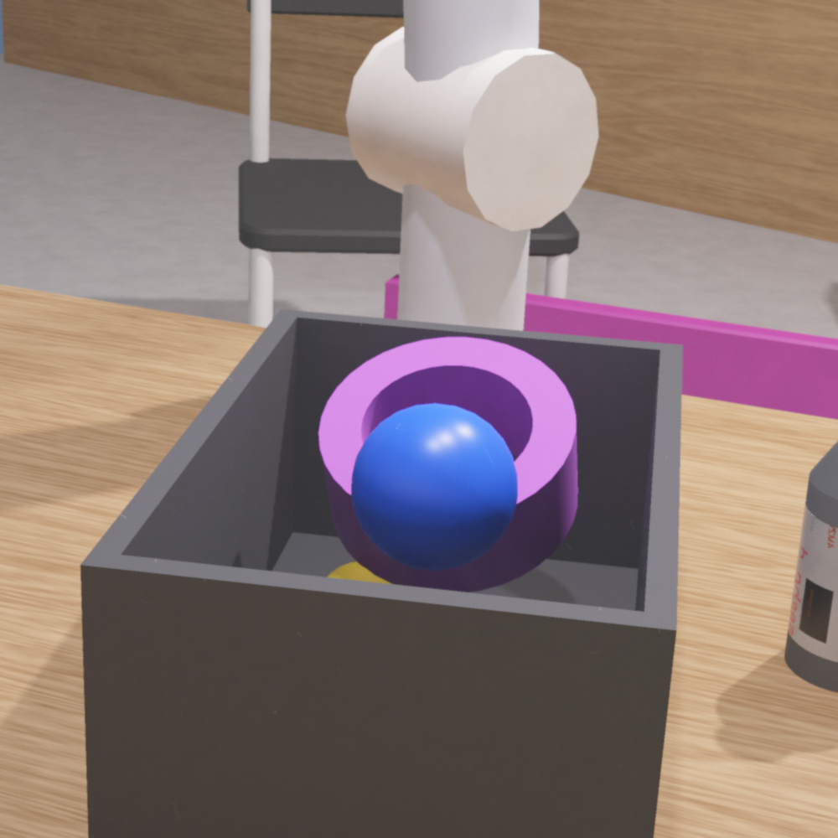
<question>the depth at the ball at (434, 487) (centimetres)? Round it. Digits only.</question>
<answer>65</answer>
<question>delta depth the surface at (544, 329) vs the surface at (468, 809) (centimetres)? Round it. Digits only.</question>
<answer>153</answer>
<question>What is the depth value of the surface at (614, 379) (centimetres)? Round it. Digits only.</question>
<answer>83</answer>
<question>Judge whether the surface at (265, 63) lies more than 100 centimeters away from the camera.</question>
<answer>yes</answer>
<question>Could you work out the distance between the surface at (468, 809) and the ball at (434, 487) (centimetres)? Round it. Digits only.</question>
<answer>13</answer>
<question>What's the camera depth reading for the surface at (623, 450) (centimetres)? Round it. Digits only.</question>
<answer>84</answer>
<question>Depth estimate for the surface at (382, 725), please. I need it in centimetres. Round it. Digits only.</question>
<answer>58</answer>
